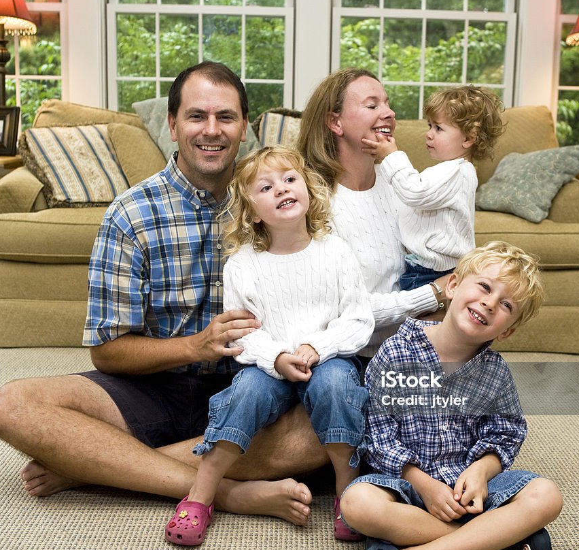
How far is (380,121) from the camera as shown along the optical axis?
2.07 m

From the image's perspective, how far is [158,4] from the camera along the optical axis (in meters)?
4.60

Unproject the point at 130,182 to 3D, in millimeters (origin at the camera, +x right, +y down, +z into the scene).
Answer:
(-745, -430, 3721)

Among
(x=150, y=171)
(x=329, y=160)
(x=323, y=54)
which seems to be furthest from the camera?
(x=323, y=54)

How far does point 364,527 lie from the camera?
1.63 metres

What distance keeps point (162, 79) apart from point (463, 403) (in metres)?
3.43

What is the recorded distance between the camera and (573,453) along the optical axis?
7.62 feet

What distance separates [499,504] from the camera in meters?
1.66

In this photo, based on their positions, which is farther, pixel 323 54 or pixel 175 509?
pixel 323 54

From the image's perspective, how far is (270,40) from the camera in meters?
4.62

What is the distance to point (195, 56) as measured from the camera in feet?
15.3

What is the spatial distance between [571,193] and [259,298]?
7.24 feet

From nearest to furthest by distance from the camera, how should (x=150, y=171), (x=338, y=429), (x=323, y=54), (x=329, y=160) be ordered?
(x=338, y=429) → (x=329, y=160) → (x=150, y=171) → (x=323, y=54)

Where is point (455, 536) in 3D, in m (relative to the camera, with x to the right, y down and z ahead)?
(0.34, 0.54, 1.62)

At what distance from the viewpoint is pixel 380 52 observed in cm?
467

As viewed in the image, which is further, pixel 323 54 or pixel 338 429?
pixel 323 54

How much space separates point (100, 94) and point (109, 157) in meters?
0.99

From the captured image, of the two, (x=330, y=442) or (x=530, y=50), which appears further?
(x=530, y=50)

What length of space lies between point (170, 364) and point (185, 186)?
0.45 meters

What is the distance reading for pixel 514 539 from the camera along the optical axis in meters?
1.62

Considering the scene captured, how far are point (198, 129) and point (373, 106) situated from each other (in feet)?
1.51

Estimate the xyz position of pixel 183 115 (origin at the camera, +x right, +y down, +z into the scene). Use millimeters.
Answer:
(-269, -405, 2022)

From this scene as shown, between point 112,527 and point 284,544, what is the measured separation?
1.31 ft
